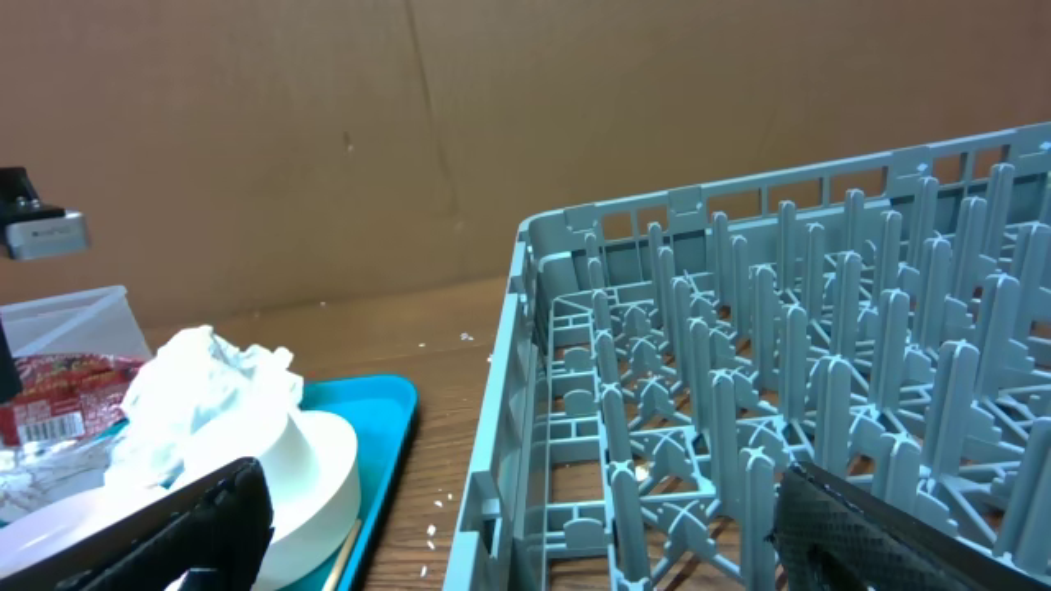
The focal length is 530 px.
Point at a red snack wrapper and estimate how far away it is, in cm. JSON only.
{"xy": [63, 407], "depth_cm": 36.7}
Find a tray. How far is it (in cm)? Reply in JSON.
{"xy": [373, 401], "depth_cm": 45.6}
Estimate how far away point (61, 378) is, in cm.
36.4
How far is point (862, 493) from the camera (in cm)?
7.7
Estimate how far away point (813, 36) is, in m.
0.505
